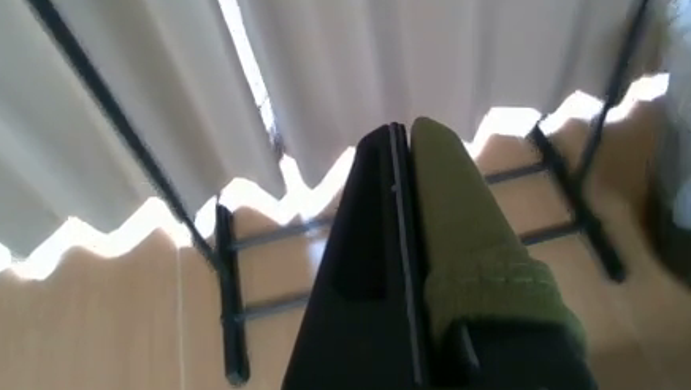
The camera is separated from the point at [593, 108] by 116.9 cm.
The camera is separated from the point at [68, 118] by 90.8 cm.
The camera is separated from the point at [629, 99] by 115.9 cm.
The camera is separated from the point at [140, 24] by 80.2 cm.
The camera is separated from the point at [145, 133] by 94.3 cm.
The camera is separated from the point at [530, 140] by 116.5 cm.
